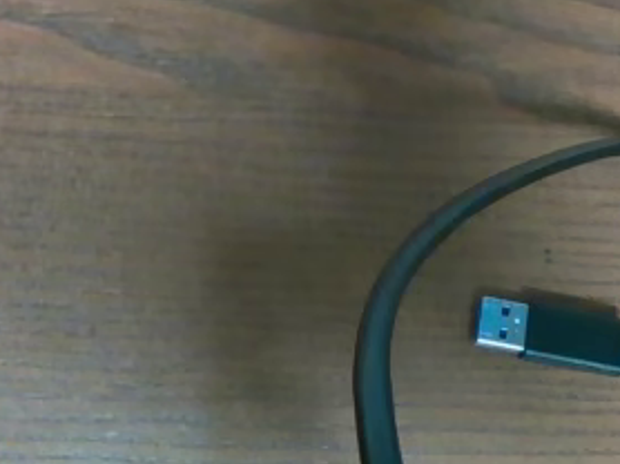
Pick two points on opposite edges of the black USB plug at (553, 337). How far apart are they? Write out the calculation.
Real size ≈ 1.4 cm
Edges: (549, 362), (558, 307)
Size in pixels = sqrt((558 - 549)^2 + (362 - 307)^2) = 56 px
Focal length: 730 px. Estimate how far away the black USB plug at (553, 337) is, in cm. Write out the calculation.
Depth = focal length * real size / size in pixels = 730 * 1.4 / 56 = 18.2 cm
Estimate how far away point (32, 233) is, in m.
0.168
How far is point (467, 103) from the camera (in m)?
0.189
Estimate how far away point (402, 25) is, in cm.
18.7
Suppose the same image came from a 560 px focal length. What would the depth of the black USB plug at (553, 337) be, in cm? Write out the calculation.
Depth = focal length * real size / size in pixels = 560 * 1.4 / 56 = 14.0 cm
